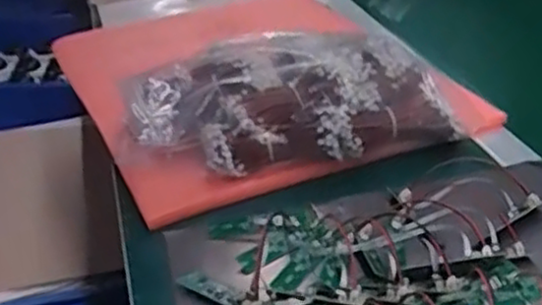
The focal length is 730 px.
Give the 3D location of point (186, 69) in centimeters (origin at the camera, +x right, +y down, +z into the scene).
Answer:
(-8.2, -8.0, 72.3)

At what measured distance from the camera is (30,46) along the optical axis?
1.687 m

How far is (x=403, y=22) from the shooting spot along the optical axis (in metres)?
1.316

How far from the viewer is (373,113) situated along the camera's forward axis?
67.6cm

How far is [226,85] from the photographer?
66.2 cm

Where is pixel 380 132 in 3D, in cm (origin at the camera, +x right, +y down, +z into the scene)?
(10.2, -1.9, 67.5)

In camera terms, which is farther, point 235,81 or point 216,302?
point 235,81

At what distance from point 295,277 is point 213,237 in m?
0.089

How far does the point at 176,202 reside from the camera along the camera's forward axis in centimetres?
61.8

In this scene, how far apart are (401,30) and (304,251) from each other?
845 millimetres

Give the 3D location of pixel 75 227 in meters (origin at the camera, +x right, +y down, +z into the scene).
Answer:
(-0.317, 0.123, 1.207)

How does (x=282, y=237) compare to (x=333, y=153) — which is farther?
(x=333, y=153)

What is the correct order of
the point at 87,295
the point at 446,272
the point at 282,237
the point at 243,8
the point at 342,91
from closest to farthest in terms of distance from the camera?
the point at 446,272, the point at 282,237, the point at 342,91, the point at 87,295, the point at 243,8

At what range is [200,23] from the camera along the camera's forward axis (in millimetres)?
1105

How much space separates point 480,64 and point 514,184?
0.728 metres

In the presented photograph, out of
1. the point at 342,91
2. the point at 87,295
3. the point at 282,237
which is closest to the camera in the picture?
the point at 282,237

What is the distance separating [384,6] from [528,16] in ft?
0.828

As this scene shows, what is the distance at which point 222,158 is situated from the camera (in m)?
0.650

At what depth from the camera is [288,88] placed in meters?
0.667

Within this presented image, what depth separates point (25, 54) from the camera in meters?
1.713

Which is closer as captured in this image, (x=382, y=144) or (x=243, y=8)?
(x=382, y=144)

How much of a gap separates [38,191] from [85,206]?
7.5cm
